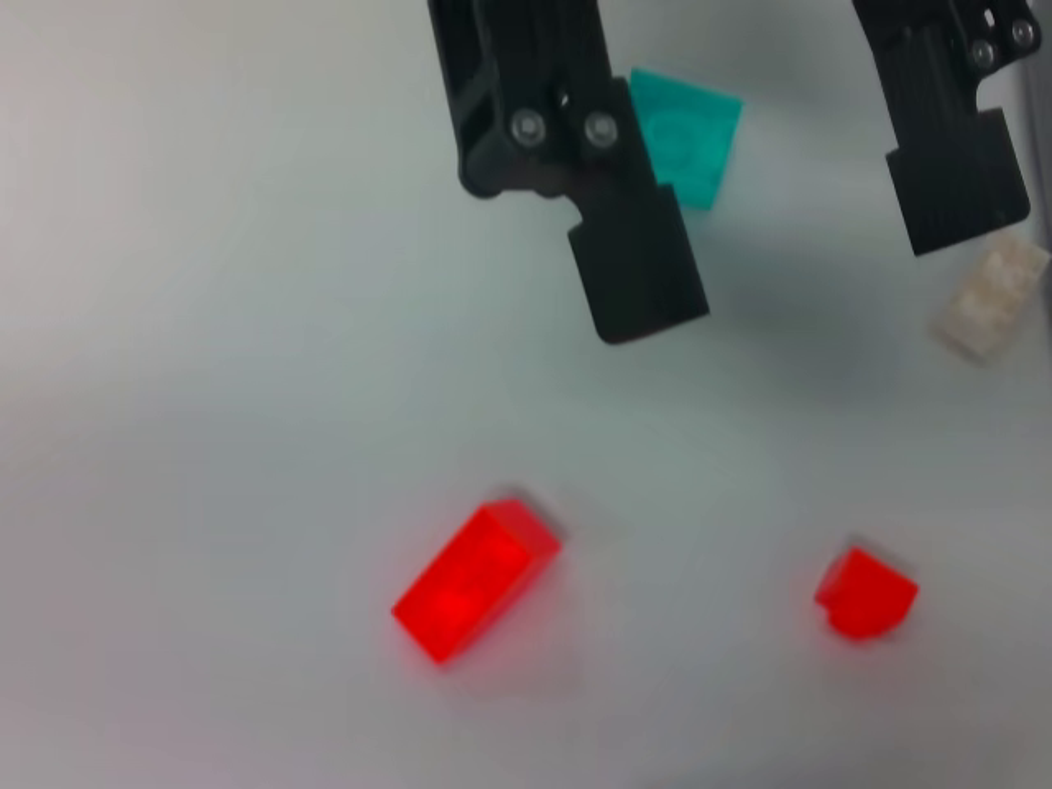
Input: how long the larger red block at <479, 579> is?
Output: Based on the photo, the length of the larger red block at <479, 579> is estimated at 4.0 cm.
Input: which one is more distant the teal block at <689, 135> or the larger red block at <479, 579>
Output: Checking the teal block at <689, 135> against the larger red block at <479, 579>, the farther from the camera turns out to be the teal block.
